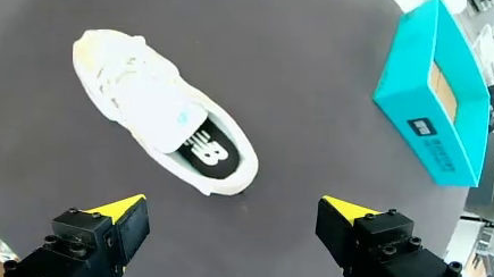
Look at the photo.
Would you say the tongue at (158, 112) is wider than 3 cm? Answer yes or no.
Yes.

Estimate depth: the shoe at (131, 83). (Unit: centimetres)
23.9 cm.

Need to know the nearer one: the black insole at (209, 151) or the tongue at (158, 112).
The tongue.

